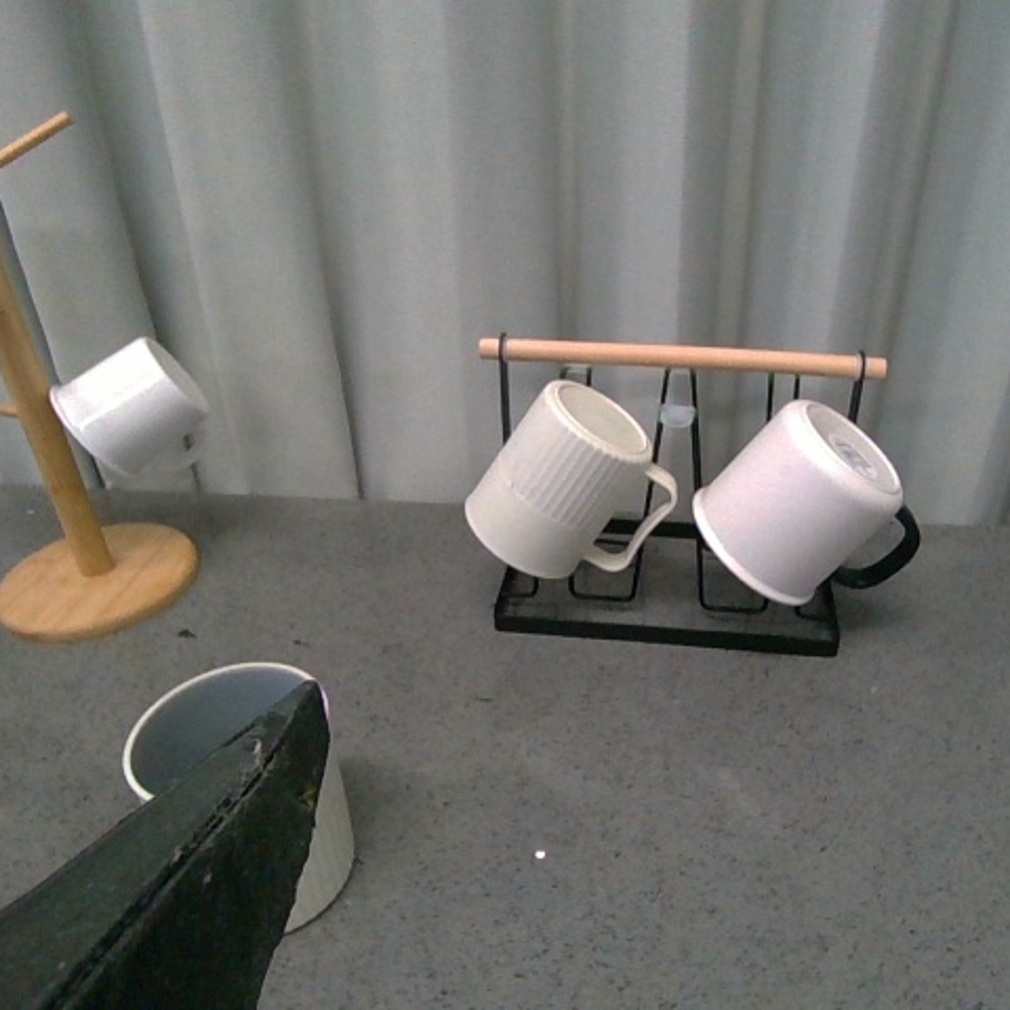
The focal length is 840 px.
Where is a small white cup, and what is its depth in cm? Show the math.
Position in the image: (129, 409)
Opposite edges: (84, 448), (195, 383)
Apparent span = √((195 - 84)² + (448 - 383)²) = 129 px
Actual span ≈ 8.0 cm
Depth = focal length · actual span / apparent span = 840 · 8.0 / 129 = 52.1 cm
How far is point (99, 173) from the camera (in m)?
0.59
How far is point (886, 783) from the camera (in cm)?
44.7
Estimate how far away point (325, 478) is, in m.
0.71
